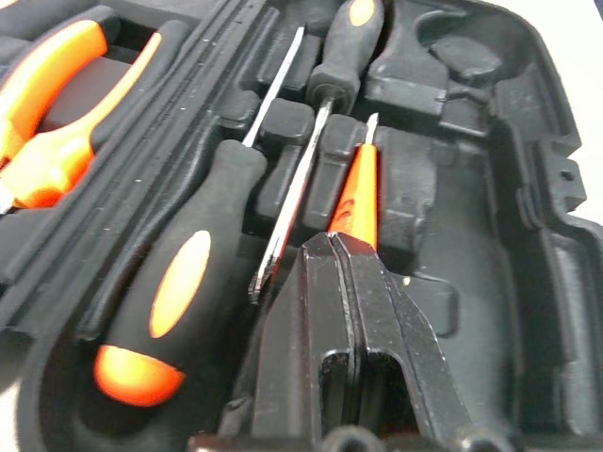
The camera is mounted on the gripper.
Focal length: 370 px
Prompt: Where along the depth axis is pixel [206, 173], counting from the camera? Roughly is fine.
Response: 12 cm

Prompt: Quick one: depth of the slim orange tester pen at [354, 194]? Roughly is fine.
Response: 12 cm

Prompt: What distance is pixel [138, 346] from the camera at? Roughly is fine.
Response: 8 cm

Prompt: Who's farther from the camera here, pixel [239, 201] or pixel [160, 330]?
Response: Pixel [239, 201]

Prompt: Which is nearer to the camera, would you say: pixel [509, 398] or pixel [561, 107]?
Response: Pixel [509, 398]

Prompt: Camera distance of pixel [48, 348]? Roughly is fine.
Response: 8 cm

